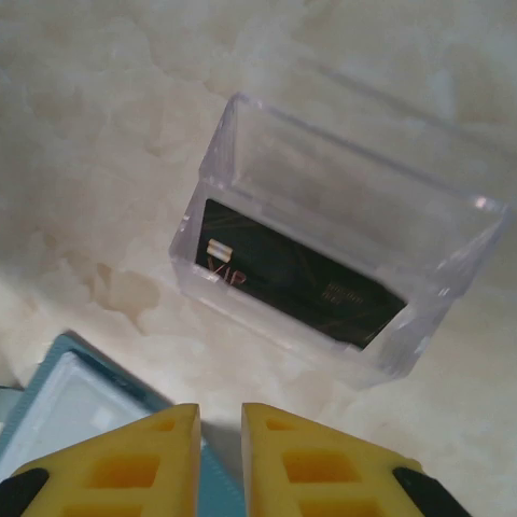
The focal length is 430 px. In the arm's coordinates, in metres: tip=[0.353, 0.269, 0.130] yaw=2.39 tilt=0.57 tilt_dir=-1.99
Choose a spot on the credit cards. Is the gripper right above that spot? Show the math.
Credit cards: pixel (299, 275)
Where the gripper would land: (267, 353)
Offset right in the picture ≈ 0.016 m
Offset up in the picture ≈ 0.037 m
Picture right, in the arm's axes = (cos(yaw), sin(yaw)) = (cos(2.39), sin(2.39)) = (-0.731, 0.683)
Picture up, in the arm's axes = (-sin(yaw), cos(yaw)) = (-0.683, -0.731)
Move = offset right × picture right + offset up × picture up = 0.016 × (-0.731, 0.683) + 0.037 × (-0.683, -0.731) = (-0.037, -0.016) m
Goal = tip + move = (0.353, 0.269) + (-0.037, -0.016) = (0.316, 0.253) m
Distance to move = √((-0.037)² + (-0.016)²) = 0.040 m
Lined up (within 0.02 m)? 0.040 ≥ 0.02, so no
